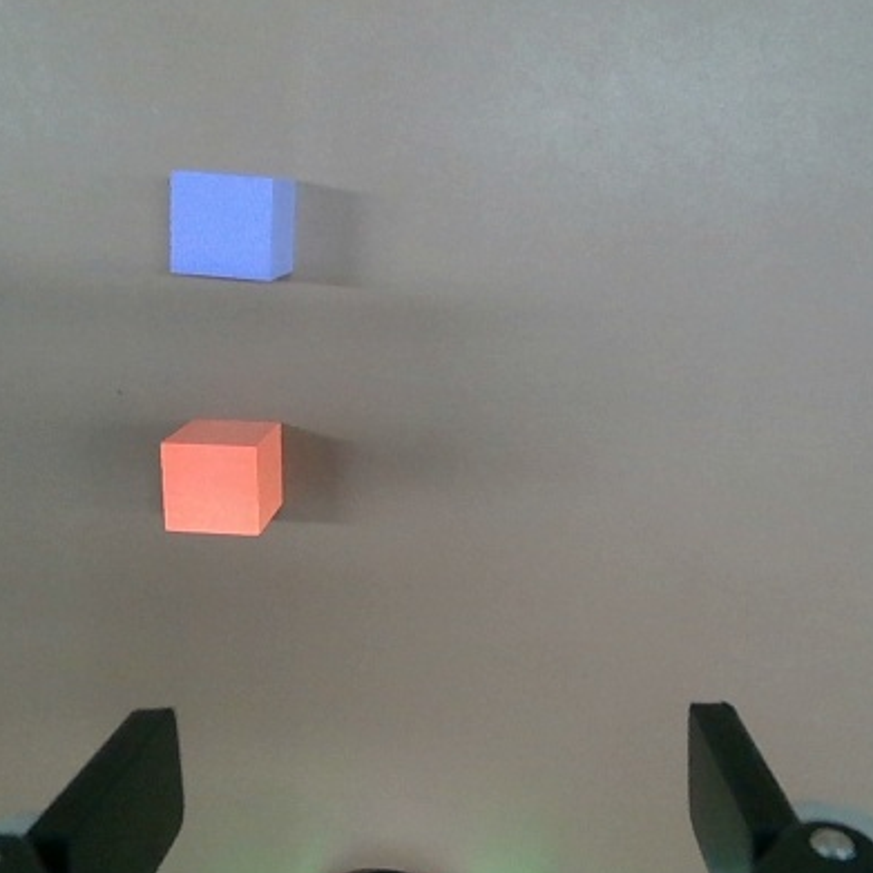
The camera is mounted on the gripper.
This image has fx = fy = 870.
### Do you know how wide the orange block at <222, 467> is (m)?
0.073 meters

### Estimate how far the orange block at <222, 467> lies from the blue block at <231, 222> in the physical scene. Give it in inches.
6.0 inches

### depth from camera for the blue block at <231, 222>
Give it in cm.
50.2 centimeters

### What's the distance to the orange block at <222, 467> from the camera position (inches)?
21.3 inches

